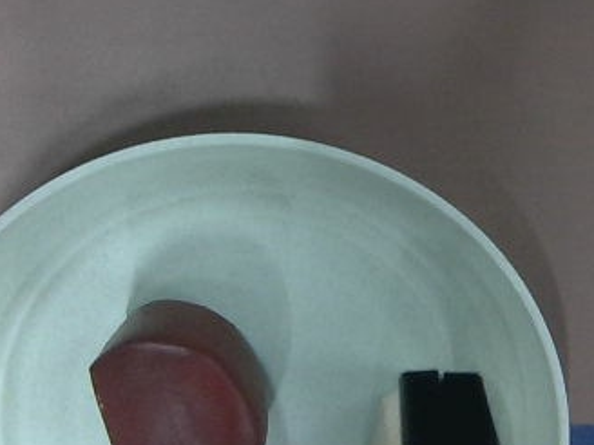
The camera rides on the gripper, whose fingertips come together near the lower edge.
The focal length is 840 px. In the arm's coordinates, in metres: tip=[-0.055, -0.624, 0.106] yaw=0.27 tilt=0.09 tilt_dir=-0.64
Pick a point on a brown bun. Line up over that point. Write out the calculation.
Brown bun: at (180, 411)
Going straight down, the gripper lands at: (395, 251)
Error right in the picture: about -0.062 m
Error up in the picture: about -0.033 m
Picture right, in the arm's axes = (cos(yaw), sin(yaw)) = (cos(0.27), sin(0.27)) = (0.964, 0.267)
Picture up, in the arm's axes = (-sin(yaw), cos(yaw)) = (-0.267, 0.964)
Move = error right * picture right + error up * picture up = -0.062 * (0.964, 0.267) + (-0.033) * (-0.267, 0.964) = (-0.051, -0.048) m
New position = tip + move = (-0.055, -0.624) + (-0.051, -0.048) = (-0.106, -0.672) m
Distance to move = sqrt((-0.051)^2 + (-0.048)^2) = 0.070 m
Lined up before moving (within 0.02 m)? 0.070 >= 0.02, so no
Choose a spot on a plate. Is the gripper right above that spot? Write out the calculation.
Plate: at (332, 212)
Going straight down, the gripper lands at: (395, 251)
Error right in the picture: about -0.019 m
Error up in the picture: about 0.013 m
Picture right, in the arm's axes = (cos(yaw), sin(yaw)) = (cos(0.27), sin(0.27)) = (0.964, 0.267)
Picture up, in the arm's axes = (-sin(yaw), cos(yaw)) = (-0.267, 0.964)
Move = error right * picture right + error up * picture up = -0.019 * (0.964, 0.267) + 0.013 * (-0.267, 0.964) = (-0.022, 0.007) m
New position = tip + move = (-0.055, -0.624) + (-0.022, 0.007) = (-0.077, -0.617) m
Distance to move = sqrt((-0.022)^2 + 0.007^2) = 0.023 m
Lined up (within 0.02 m)? 0.023 >= 0.02, so no
